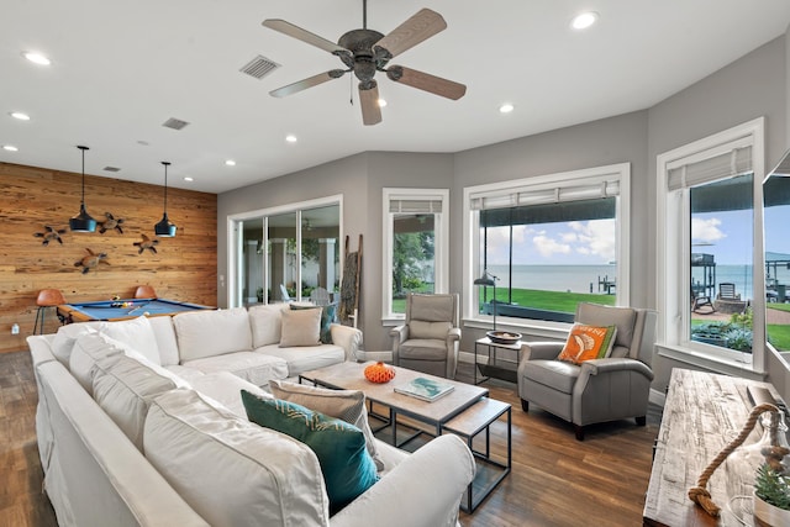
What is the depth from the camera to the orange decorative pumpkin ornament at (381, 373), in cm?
268.2
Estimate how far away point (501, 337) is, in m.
3.827
